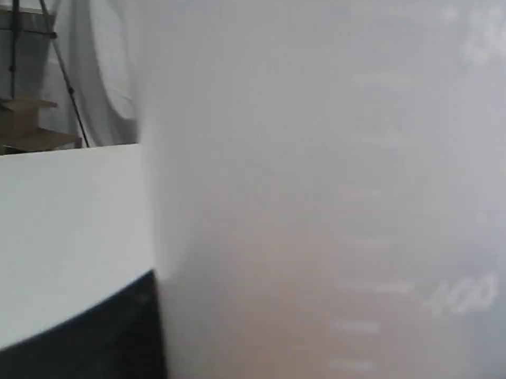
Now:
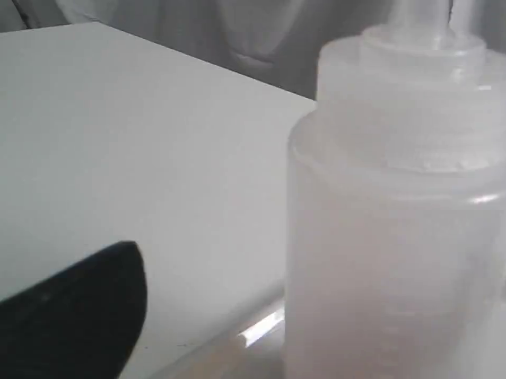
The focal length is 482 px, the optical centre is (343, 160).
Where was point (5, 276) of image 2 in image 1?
out of view
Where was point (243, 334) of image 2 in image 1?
out of view
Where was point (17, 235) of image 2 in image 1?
out of view
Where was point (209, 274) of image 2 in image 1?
out of view
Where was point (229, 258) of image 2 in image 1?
out of view
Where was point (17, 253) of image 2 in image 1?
out of view
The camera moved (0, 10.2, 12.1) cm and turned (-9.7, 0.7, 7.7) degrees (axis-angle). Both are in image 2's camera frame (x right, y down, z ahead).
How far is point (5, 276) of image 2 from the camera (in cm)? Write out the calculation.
In image 1: out of view, so can't triangulate
Depth by eye ≈ 28.8 cm
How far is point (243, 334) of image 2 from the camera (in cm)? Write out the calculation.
In image 1: out of view, so can't triangulate
Depth by eye ≈ 25.9 cm
